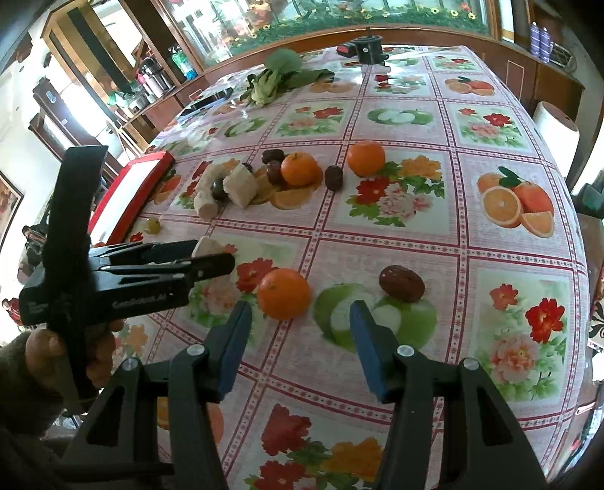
Operator: How far off is the surface at (437, 382) from whoever took this picture?
Robot: 60mm.
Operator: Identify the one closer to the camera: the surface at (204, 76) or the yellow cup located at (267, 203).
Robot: I can't answer that: there isn't a yellow cup in the photo.
Operator: Point to a dark date, then give the depth in mm.
Robot: (401, 284), 135mm
Operator: Find a mandarin and give the pixel.
Robot: (284, 293)
Operator: Distance from the surface at (218, 204) to the surface at (108, 161)?
Robot: 3894mm.
